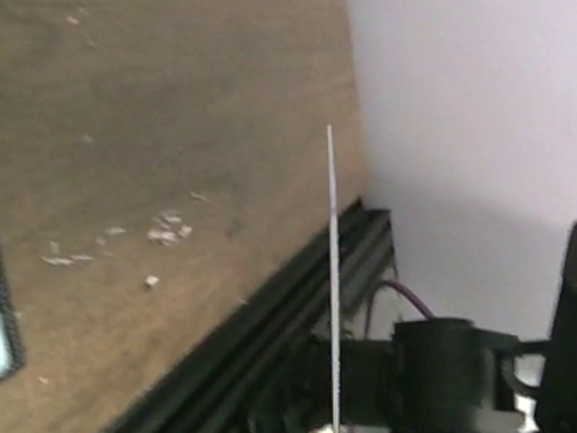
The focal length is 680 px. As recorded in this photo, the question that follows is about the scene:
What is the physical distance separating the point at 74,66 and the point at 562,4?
0.517 m

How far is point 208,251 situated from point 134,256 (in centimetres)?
7.1

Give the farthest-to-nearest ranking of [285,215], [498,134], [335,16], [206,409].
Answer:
[498,134]
[335,16]
[285,215]
[206,409]

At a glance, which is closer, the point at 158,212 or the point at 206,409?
the point at 158,212

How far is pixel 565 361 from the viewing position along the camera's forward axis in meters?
0.211

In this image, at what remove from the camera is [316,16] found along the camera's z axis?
577 mm

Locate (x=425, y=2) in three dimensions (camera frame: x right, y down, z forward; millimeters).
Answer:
(139, -216, 686)

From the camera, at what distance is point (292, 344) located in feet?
1.571

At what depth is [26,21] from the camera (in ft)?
0.889

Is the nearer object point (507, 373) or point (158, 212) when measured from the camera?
point (158, 212)

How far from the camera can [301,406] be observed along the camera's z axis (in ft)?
1.514

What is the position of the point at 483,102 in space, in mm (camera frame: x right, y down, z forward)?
(202, -118, 691)

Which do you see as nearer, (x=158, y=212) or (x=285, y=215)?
(x=158, y=212)

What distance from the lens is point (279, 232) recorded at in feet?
1.587

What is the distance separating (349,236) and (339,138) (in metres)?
0.102

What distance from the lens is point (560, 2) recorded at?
0.644m

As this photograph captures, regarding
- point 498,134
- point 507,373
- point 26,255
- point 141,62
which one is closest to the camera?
point 26,255

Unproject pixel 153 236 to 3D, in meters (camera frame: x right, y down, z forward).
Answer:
(-0.066, 0.010, 0.339)

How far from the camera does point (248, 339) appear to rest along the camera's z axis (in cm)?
42.7

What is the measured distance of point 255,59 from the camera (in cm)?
46.2

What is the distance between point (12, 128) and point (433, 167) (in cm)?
53.6

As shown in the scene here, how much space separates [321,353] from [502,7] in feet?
1.319

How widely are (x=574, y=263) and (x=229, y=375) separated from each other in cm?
25.6
